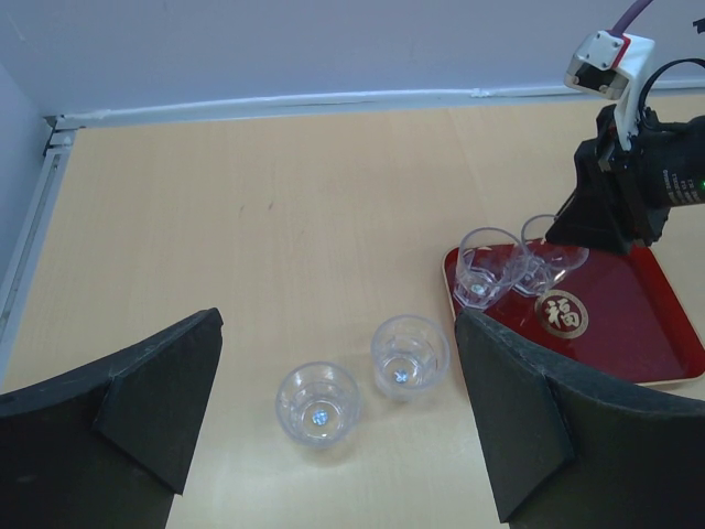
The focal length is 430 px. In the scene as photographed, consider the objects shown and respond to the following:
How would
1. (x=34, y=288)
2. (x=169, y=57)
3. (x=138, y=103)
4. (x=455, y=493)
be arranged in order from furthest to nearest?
(x=138, y=103), (x=169, y=57), (x=34, y=288), (x=455, y=493)

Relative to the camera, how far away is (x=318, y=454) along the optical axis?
1.206 ft

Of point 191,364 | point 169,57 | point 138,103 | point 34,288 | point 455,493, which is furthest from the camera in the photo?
point 138,103

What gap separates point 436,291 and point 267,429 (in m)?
0.214

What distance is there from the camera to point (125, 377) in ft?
0.291

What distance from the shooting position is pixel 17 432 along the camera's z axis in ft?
0.199

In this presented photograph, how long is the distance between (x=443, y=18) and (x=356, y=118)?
16.3 cm

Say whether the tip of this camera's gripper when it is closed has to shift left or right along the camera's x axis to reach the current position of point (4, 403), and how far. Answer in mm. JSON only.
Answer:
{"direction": "left", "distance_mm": 53}

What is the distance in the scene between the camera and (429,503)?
0.350 metres

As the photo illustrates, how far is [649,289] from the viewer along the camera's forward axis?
1.507ft

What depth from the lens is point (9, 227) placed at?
1.614 feet

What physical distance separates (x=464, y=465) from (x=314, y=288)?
0.218 meters

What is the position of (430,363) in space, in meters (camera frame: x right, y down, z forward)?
(0.070, 0.087, 0.406)

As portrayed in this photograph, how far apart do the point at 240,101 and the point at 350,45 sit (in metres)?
0.170

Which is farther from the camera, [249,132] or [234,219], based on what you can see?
[249,132]

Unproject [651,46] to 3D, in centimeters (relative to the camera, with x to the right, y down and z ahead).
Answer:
(19.8, -15.0, 28.5)

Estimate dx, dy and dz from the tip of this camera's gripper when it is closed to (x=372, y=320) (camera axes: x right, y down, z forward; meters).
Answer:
(0.023, 0.033, 0.284)

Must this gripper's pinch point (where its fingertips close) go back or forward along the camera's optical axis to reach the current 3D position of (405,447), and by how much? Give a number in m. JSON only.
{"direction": "forward", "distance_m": 0.222}

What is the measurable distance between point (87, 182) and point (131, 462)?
1.727ft

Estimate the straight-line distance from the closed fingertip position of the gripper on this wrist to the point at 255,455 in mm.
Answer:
270

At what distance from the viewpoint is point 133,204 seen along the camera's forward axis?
1.639 ft

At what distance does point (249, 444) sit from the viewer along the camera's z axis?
0.369m

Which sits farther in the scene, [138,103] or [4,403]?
[138,103]

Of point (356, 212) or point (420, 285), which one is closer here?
point (420, 285)

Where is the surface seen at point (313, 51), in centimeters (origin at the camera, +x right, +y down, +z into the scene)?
(-5.5, -28.4, 55.4)

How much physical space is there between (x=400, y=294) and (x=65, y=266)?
0.357m

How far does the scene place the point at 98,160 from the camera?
53.4cm
